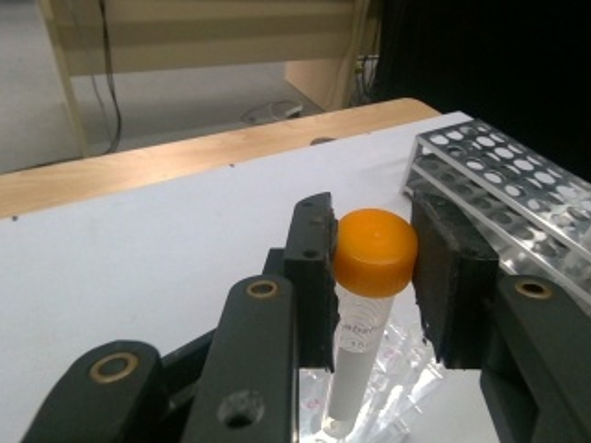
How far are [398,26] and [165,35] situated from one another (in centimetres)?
81.2

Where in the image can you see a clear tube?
(357,355)

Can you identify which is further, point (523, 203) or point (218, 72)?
point (218, 72)

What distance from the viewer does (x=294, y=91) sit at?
2.297 m

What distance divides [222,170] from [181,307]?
18.0 cm

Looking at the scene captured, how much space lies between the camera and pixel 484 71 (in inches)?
44.91

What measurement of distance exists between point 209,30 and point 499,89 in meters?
1.017

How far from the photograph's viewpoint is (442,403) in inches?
10.24

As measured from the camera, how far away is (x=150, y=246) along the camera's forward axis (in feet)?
1.140

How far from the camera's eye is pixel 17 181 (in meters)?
0.428

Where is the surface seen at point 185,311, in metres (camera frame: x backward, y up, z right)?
(-0.302, -0.066, -0.080)

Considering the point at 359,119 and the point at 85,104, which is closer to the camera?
the point at 359,119

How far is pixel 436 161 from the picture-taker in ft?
1.350

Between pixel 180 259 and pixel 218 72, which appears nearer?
pixel 180 259

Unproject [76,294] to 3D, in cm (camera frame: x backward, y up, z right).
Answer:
(-30.5, -5.3, -15.8)

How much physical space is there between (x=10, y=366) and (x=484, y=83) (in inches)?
49.66

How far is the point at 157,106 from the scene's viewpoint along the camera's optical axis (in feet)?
6.565

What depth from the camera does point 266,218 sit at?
387 millimetres
